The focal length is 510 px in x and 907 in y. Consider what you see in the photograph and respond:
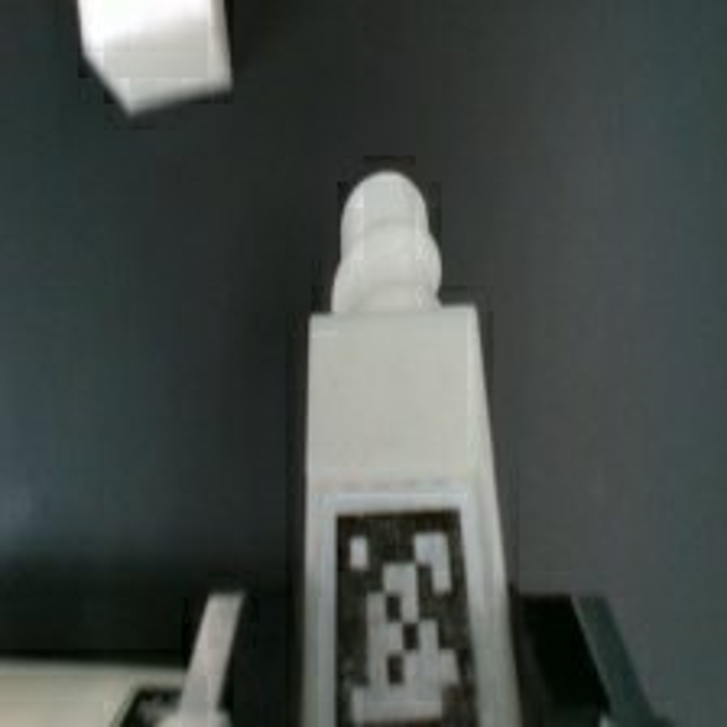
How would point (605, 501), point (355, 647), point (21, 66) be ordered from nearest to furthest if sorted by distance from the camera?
point (355, 647), point (21, 66), point (605, 501)

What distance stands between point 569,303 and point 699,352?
1.82 inches

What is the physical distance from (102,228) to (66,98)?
0.91 inches

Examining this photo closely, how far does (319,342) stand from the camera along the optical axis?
8.5 centimetres

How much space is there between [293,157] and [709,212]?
0.14 metres

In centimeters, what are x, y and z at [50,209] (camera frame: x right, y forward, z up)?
(-9.2, 14.9, 2.4)

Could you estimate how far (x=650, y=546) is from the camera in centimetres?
17.0

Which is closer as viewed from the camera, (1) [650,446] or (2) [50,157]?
(2) [50,157]

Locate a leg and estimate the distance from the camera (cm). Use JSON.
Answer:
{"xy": [397, 455], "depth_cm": 8.0}

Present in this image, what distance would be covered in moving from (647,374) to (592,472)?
2.6cm

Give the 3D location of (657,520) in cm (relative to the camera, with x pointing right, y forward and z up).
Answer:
(9.5, 17.0, -3.0)

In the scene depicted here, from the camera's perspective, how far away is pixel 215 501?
155 millimetres

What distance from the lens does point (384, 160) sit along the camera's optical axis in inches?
6.27

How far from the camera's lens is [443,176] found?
16.1 centimetres

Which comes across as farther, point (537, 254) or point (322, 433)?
point (537, 254)

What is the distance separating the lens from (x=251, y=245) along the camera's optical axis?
0.509ft

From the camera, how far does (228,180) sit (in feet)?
0.51

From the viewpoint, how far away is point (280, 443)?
157mm
